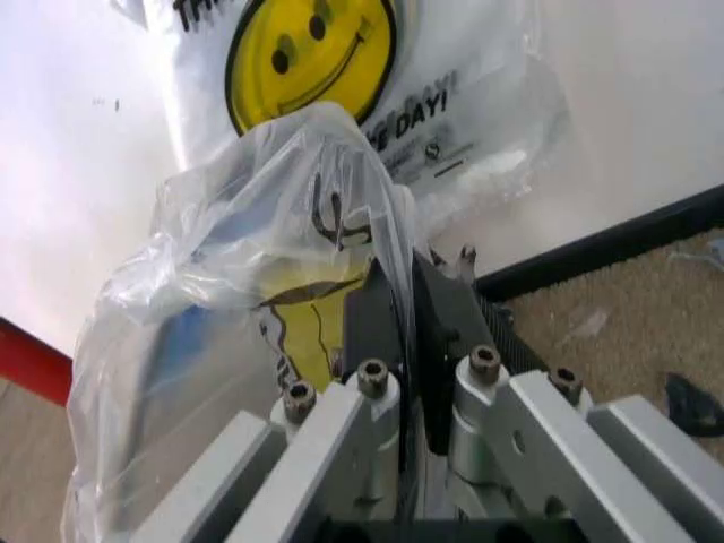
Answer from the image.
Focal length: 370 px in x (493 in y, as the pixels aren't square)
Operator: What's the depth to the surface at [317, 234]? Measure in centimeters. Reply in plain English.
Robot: The surface at [317, 234] has a depth from the camera of 15.0 cm.
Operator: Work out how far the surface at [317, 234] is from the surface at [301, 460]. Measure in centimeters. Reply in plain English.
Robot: The distance separating the surface at [317, 234] and the surface at [301, 460] is roughly 9.3 cm.
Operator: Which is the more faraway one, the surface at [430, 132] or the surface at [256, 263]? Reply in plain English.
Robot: Of the surface at [430, 132] and the surface at [256, 263], the more remote from the camera is the surface at [430, 132].
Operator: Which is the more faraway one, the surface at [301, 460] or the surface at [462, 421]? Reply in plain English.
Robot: Out of the surface at [301, 460] and the surface at [462, 421], the one further from the camera is the surface at [462, 421].
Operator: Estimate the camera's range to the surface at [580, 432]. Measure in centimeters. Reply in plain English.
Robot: From the lens, the surface at [580, 432] is about 6.6 cm away.
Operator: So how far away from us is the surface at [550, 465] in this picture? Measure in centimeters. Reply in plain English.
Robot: The photo places the surface at [550, 465] at a depth of 6.7 cm.
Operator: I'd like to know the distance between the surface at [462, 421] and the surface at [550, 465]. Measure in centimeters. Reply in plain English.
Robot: The segment joining the surface at [462, 421] and the surface at [550, 465] has a length of 2.5 cm.
